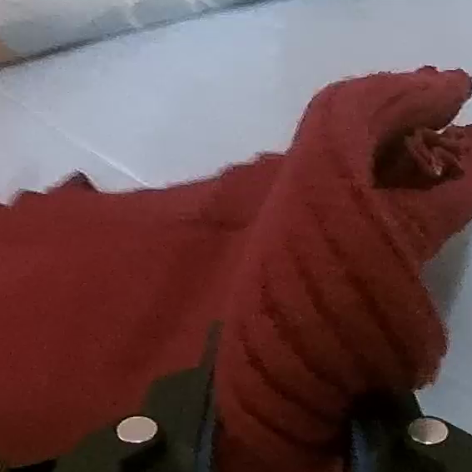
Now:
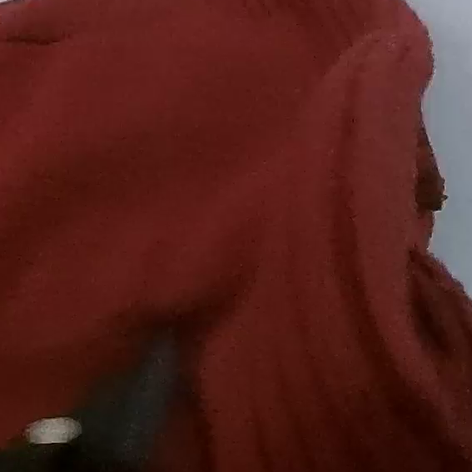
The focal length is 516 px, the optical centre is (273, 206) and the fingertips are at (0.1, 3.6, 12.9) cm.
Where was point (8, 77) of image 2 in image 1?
[199, 255]
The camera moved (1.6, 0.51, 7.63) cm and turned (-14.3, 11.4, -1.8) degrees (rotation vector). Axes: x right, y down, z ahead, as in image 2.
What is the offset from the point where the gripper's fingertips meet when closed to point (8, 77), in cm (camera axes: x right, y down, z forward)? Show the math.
In image 1: (199, 255)
Lens distortion: too large to triangulate
Depth ~ 16.4 cm
Right of the camera ~ -9.5 cm
Down from the camera ~ -4.6 cm
From the fingertips = (right, down, depth) - fingertips = (-9.5, -4.6, 16.4) - (0.1, 3.6, 12.9) = (-9.6, -8.2, 3.5) cm
Between the fingers? no
